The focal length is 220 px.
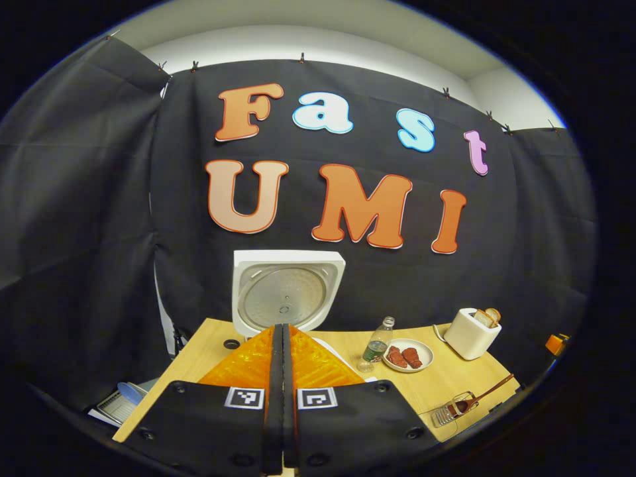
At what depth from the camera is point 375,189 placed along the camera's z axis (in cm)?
75.4

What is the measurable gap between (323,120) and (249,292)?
0.73 m

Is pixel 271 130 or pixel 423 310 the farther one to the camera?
pixel 423 310

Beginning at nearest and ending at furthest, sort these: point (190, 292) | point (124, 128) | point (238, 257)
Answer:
point (238, 257), point (124, 128), point (190, 292)

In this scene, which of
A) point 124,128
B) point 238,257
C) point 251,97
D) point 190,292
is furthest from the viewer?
point 190,292

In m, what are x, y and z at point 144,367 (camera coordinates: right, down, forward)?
(-0.769, 0.705, 0.553)

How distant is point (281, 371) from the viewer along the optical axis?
0.273ft

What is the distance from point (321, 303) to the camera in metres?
0.47

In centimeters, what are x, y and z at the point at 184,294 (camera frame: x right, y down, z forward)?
(-61.7, 30.6, 82.1)

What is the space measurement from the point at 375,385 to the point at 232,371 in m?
0.07

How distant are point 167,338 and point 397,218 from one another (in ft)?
4.39

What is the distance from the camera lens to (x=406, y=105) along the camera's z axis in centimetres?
71.4

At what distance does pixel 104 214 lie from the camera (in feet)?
1.42

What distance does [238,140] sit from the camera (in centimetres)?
69.6

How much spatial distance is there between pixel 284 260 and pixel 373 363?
446 mm

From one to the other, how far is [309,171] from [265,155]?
0.18 metres

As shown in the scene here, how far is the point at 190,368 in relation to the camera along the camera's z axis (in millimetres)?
416

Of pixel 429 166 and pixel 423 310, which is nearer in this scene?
pixel 429 166

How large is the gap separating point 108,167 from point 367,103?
1039 mm

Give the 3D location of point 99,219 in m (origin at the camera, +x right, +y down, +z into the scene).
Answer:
(-0.706, -0.076, 0.410)

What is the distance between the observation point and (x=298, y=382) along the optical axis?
76mm

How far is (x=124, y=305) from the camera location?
0.52m

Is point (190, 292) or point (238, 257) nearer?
point (238, 257)
